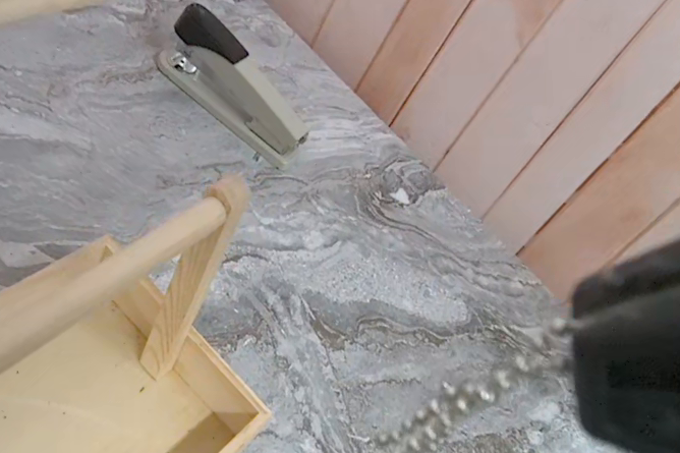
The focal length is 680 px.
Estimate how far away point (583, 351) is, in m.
0.081
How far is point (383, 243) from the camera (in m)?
0.589
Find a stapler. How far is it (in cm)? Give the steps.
Location: (217, 74)
Edges: (175, 33), (302, 140)
Size in pixels = √((302 - 175)² + (140 - 33)²) = 166 px
Physical size ≈ 13.8 cm
Depth = focal length · physical size / size in pixels = 680 · 13.8 / 166 = 56.5 cm
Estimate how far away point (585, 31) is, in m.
0.594
